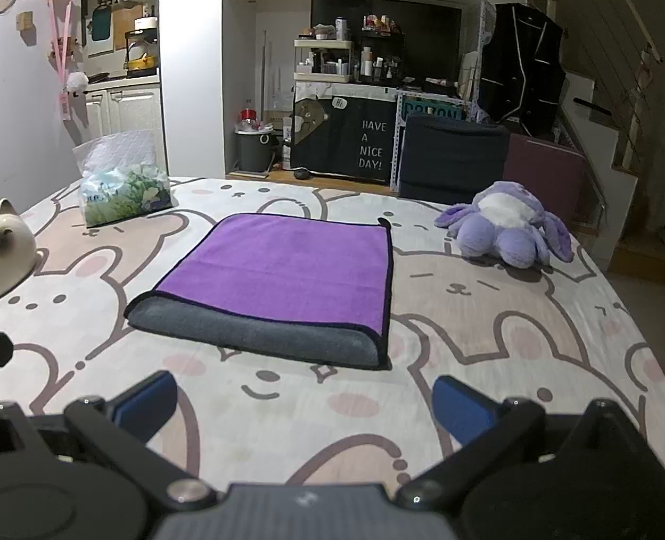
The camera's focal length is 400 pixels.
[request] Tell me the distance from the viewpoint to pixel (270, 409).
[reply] 0.341 meters
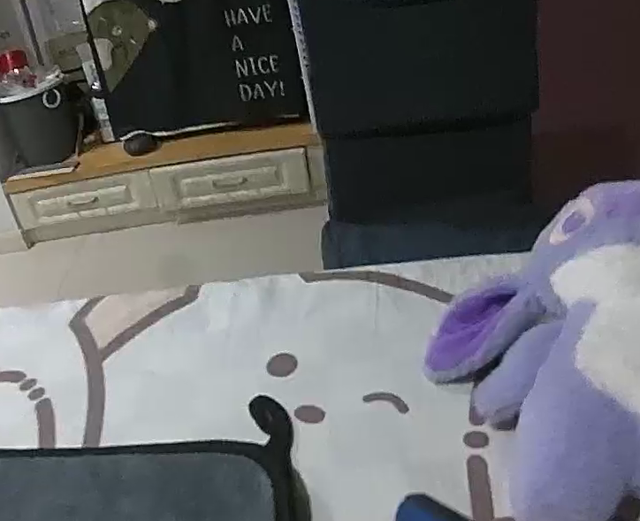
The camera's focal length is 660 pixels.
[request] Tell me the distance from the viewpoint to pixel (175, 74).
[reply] 1.921 meters
